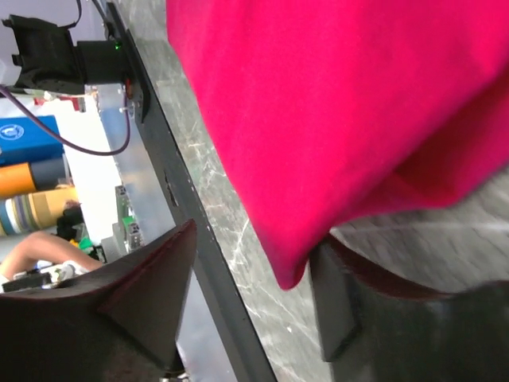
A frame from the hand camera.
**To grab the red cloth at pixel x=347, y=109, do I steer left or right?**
right

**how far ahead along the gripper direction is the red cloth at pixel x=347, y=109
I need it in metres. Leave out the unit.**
0.008

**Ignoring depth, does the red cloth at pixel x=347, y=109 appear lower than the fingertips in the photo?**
no

